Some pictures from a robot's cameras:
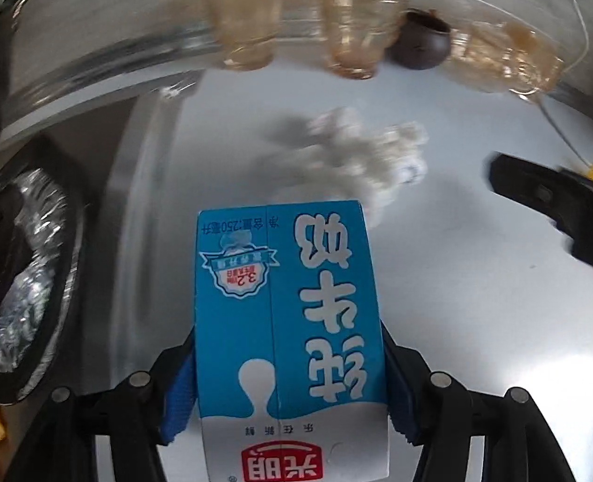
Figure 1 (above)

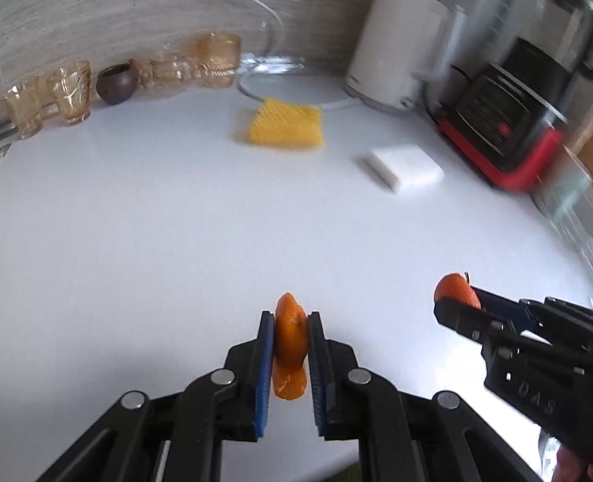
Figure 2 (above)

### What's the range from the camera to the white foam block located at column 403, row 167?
~34.1 centimetres

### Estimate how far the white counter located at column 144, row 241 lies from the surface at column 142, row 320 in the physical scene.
~7.5 centimetres

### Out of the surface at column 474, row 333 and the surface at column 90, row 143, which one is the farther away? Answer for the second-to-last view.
the surface at column 90, row 143

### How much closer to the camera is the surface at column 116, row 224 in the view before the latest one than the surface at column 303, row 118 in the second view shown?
19.3 centimetres

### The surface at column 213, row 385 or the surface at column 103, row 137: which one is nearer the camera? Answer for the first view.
the surface at column 213, row 385

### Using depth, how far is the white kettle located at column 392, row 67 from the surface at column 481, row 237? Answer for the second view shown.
~32.2 centimetres

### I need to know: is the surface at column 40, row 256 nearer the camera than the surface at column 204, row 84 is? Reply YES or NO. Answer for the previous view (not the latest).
YES

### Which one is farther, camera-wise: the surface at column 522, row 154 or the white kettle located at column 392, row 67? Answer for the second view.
the white kettle located at column 392, row 67

